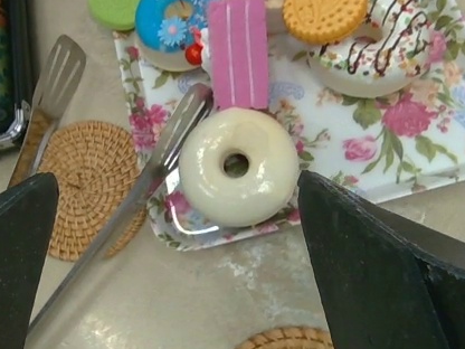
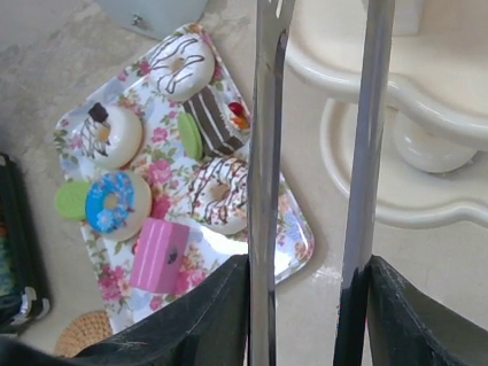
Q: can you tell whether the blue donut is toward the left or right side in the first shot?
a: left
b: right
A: a
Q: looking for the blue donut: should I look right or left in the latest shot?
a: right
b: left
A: b
